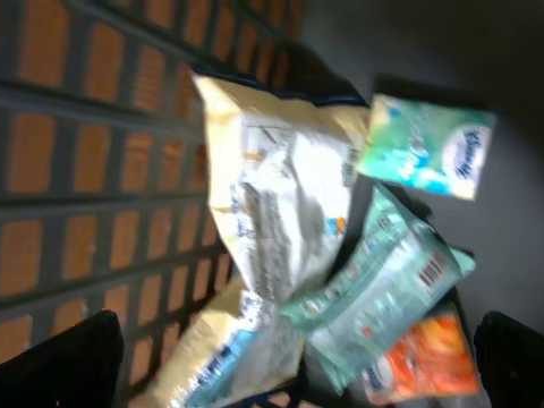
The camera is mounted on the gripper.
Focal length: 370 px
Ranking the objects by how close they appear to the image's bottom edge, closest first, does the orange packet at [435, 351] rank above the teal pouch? Yes
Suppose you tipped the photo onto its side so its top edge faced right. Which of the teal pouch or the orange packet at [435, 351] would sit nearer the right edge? The teal pouch
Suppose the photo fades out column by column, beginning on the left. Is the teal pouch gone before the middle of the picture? No
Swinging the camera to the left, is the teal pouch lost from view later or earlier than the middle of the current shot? Earlier
